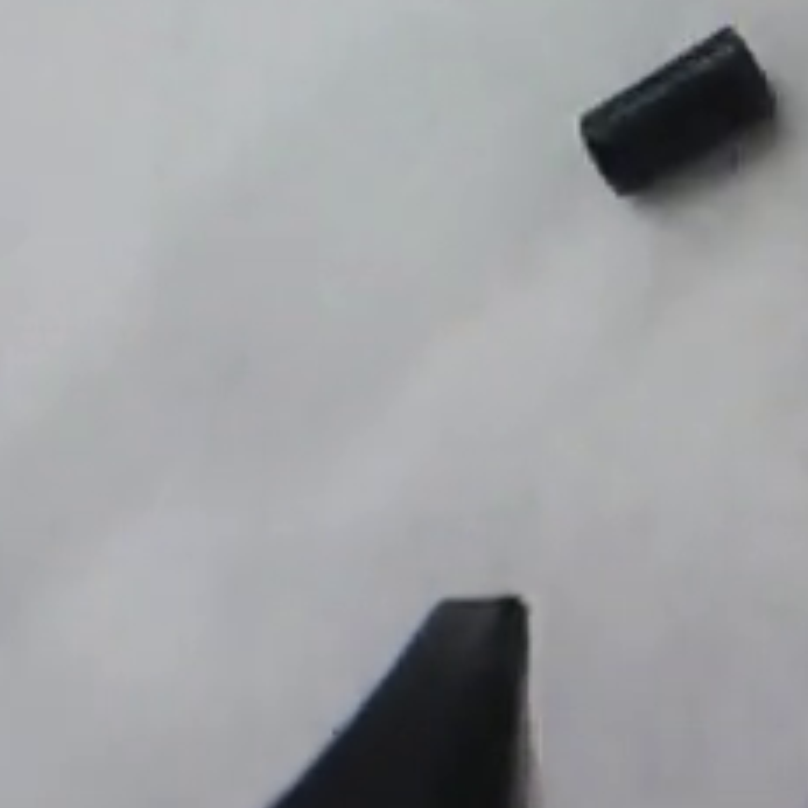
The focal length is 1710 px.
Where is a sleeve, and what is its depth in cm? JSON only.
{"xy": [676, 110], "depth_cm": 31.6}
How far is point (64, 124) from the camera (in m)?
0.431
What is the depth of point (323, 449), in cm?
34.2
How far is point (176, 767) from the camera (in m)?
0.326
